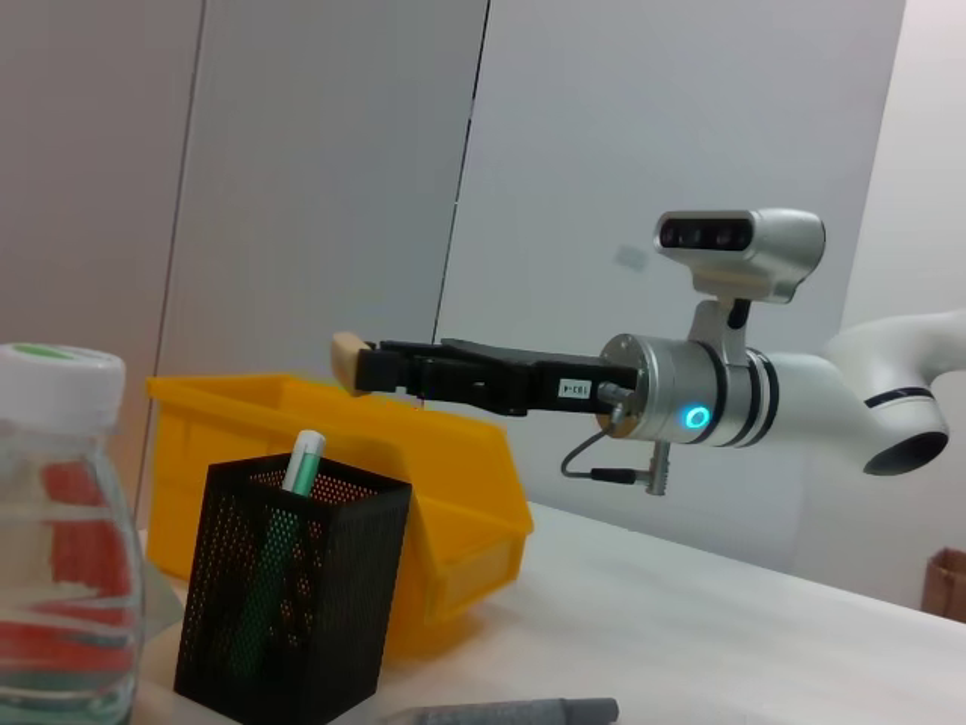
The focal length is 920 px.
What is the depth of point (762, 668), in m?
0.60
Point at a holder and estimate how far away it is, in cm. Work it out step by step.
Position in the image: (289, 606)
Opposite edges: (192, 562), (393, 599)
Apparent size = √((393 - 192)² + (599 - 562)²) = 204 px
True size ≈ 9.9 cm
Depth = focal length × true size / apparent size = 920 × 9.9 / 204 = 44.6 cm
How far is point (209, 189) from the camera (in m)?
0.66
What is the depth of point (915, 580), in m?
2.59
